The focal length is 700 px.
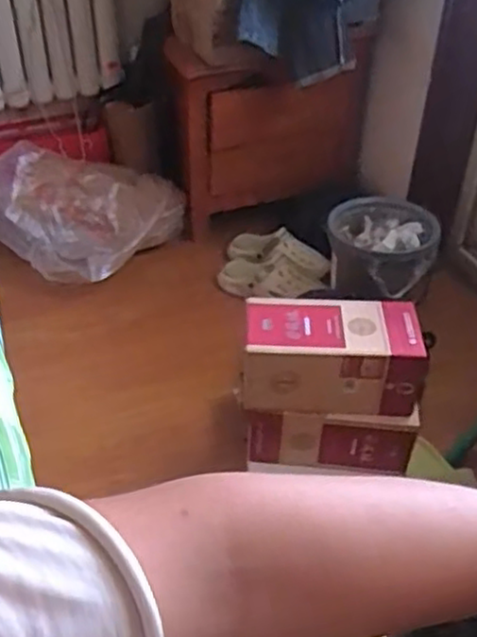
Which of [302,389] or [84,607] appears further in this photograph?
[302,389]

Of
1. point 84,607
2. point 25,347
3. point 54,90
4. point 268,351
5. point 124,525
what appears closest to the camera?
point 84,607

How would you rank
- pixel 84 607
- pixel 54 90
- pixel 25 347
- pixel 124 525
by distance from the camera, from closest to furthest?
pixel 84 607
pixel 124 525
pixel 25 347
pixel 54 90

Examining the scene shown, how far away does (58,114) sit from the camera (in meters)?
1.874

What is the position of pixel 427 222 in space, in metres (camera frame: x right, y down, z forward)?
(0.411, -0.208, 1.589)

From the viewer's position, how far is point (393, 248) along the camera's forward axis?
1567 mm

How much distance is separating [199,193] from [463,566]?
5.331ft

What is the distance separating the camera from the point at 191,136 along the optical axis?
184.6cm

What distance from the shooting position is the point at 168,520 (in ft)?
0.922

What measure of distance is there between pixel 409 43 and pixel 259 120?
0.378 metres

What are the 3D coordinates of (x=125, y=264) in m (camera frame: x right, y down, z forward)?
(-0.291, -0.137, 1.772)

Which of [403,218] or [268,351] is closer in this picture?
[268,351]

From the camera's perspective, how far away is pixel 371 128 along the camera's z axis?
5.748 ft

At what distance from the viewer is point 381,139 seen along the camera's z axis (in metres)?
1.782

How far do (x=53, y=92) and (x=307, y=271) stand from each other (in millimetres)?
811

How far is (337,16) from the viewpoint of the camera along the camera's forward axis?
1472 mm

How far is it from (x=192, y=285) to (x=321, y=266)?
338mm

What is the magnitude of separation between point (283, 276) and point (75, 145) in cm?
71.0

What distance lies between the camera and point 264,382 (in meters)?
1.126

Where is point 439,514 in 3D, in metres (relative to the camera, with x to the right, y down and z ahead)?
(0.094, 0.093, 0.333)

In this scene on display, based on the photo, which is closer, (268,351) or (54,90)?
(268,351)

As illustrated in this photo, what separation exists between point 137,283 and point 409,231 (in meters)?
0.670

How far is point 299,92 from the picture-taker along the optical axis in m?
1.743
